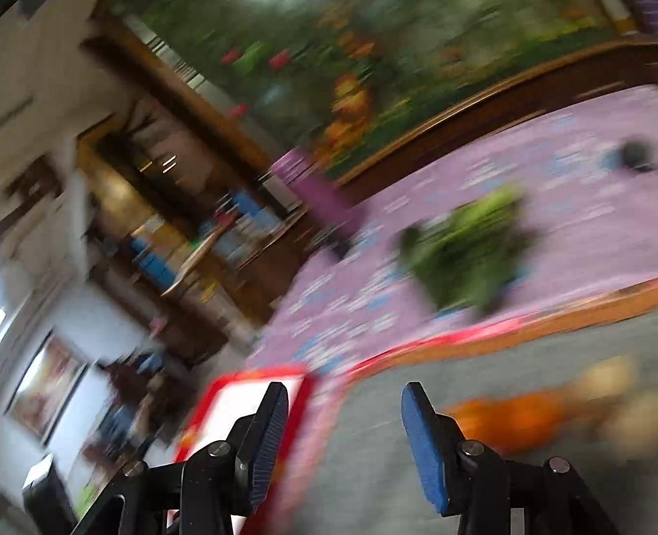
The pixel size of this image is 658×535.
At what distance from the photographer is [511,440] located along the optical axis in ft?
0.40

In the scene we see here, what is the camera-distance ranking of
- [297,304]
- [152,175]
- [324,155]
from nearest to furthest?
[297,304] → [324,155] → [152,175]

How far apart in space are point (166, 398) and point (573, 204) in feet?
11.76

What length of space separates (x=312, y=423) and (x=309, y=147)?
1.43 m

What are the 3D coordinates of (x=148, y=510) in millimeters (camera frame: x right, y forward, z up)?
(-45, 45, -56)

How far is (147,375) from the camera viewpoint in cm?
274.3

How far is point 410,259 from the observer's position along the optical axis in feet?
0.91

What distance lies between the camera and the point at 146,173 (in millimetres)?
2083

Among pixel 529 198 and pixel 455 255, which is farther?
pixel 529 198

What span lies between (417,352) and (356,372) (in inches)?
3.00

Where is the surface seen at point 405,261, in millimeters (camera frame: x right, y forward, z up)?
(71, 278, 7)

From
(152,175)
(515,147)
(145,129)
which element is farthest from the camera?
(145,129)

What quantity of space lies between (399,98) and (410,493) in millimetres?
1382

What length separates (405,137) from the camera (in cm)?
119.9

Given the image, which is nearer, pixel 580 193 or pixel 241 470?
pixel 241 470

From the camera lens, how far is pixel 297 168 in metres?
0.59

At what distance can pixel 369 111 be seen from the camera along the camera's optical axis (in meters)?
1.24

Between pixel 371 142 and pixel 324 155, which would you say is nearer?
pixel 371 142

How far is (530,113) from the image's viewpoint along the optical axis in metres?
0.88

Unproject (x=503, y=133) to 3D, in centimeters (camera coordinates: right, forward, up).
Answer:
(32.7, 46.9, 27.4)

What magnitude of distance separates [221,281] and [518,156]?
1.14m

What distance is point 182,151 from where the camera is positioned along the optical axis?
7.270 feet

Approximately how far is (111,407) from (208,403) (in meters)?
4.73
